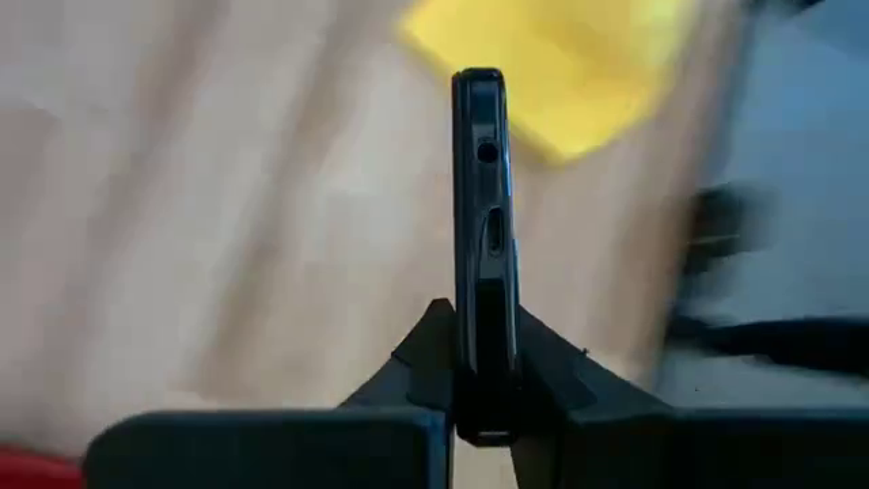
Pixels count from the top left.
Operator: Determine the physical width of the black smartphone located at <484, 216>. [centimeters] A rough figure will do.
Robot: about 1 centimeter
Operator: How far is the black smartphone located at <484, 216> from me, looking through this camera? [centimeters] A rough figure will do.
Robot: about 8 centimeters
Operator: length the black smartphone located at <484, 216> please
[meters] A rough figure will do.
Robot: about 0.07 meters
